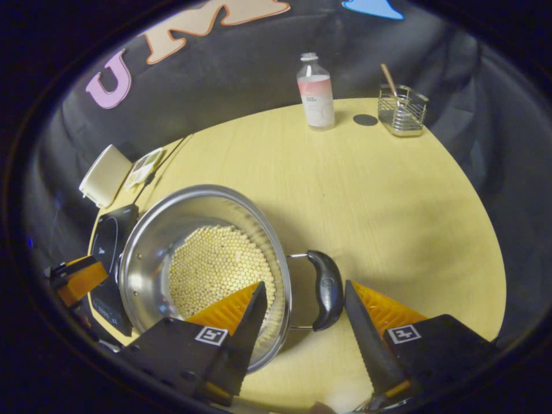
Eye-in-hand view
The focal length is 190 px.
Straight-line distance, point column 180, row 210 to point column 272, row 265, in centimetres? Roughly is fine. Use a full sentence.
The Euclidean distance from point column 180, row 210 to point column 272, row 265 measures 16 cm.
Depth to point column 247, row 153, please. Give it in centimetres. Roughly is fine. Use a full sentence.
Seen from the camera, point column 247, row 153 lies at a depth of 38 cm.
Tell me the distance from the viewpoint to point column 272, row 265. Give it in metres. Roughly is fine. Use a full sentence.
The estimated depth of point column 272, row 265 from the camera is 0.22 m.
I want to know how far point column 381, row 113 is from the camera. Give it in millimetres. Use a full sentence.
The distance from the camera to point column 381, row 113 is 314 mm.
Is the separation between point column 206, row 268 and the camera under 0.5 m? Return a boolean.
true
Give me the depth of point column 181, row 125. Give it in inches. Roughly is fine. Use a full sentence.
Point column 181, row 125 sits 19 in from the camera.
